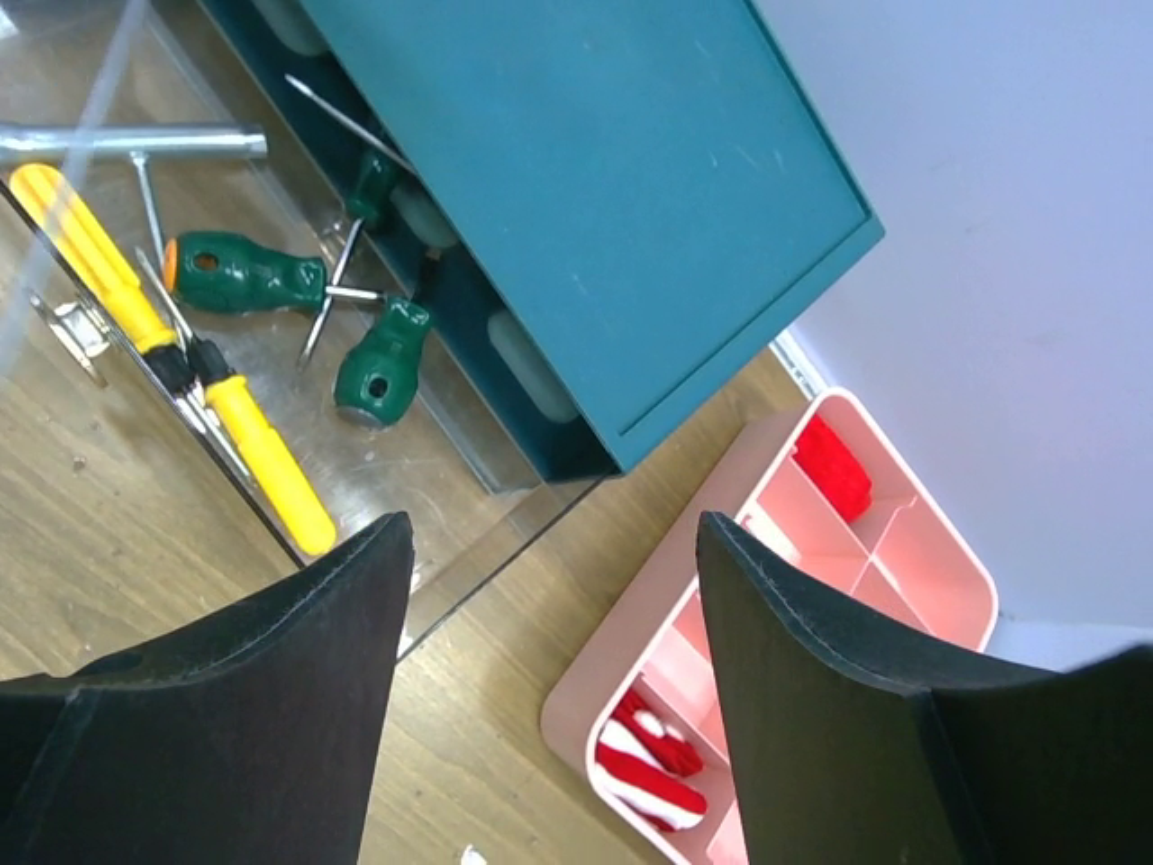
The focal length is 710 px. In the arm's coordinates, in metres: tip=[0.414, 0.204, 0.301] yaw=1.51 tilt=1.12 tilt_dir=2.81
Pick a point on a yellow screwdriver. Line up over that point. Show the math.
Yellow screwdriver: at (81, 242)
Spot straight below the gripper: (328, 554)
Error right in the picture ≈ -0.114 m
Error up in the picture ≈ 0.118 m
Picture right, in the arm's axes = (cos(yaw), sin(yaw)) = (cos(1.51), sin(1.51)) = (0.061, 0.998)
Picture up, in the arm's axes = (-sin(yaw), cos(yaw)) = (-0.998, 0.061)
Move = error right × picture right + error up × picture up = -0.114 × (0.061, 0.998) + 0.118 × (-0.998, 0.061) = (-0.125, -0.107) m
Target = tip + move = (0.414, 0.204) + (-0.125, -0.107) = (0.289, 0.097) m
Length of the move = √((-0.125)² + (-0.107)²) = 0.165 m
Lined up before the move (within 0.02 m)? 0.165 ≥ 0.02, so no
